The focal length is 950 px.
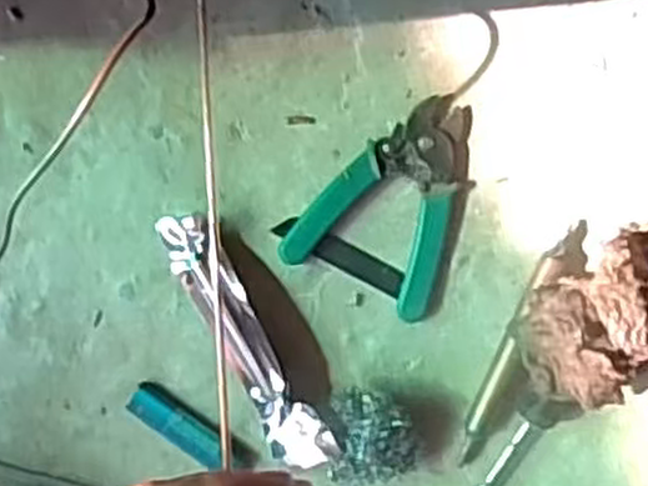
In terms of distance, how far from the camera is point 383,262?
0.59 meters

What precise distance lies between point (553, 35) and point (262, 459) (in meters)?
0.32

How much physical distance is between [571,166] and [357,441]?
0.682ft

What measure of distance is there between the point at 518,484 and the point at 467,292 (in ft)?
0.41

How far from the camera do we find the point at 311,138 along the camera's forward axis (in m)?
0.58

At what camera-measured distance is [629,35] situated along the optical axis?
563mm

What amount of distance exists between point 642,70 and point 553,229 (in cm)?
10.6

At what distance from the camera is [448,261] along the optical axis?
589mm

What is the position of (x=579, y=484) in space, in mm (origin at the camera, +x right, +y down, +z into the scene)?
(157, 148, 609)

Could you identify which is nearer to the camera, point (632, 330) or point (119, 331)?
point (632, 330)

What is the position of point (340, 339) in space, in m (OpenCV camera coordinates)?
(0.010, 0.060, 0.605)

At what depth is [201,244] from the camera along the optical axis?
584 millimetres

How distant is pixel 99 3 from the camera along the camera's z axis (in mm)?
586

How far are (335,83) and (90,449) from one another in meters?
0.29

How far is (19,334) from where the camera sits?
61.8cm

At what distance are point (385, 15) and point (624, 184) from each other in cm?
17.5

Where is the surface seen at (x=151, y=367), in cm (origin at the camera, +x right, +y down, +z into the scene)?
(-11.1, 8.0, 61.3)

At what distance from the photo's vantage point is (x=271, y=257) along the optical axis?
1.947 feet

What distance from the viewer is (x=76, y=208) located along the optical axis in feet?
1.96
